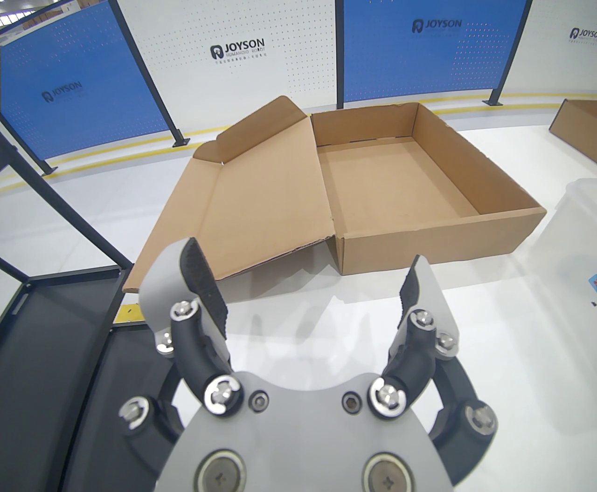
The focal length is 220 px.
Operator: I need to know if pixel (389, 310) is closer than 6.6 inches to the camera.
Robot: no
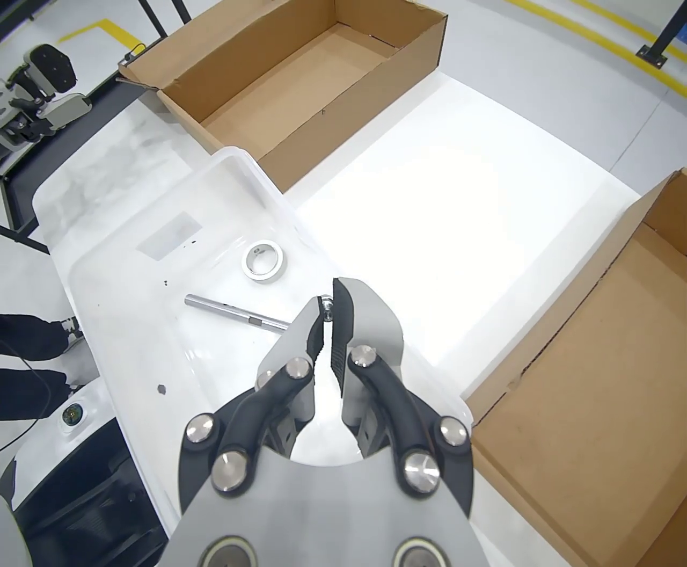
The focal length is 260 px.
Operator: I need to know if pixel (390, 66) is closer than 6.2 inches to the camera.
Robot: no
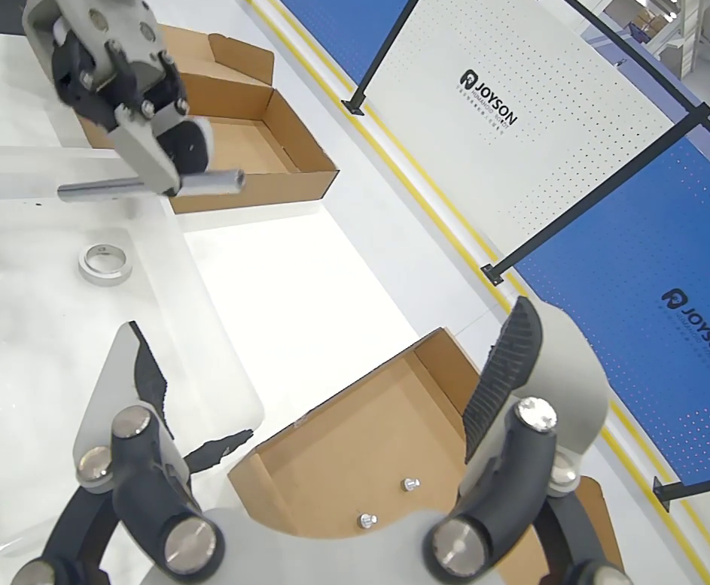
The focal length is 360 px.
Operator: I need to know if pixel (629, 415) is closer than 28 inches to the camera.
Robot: no
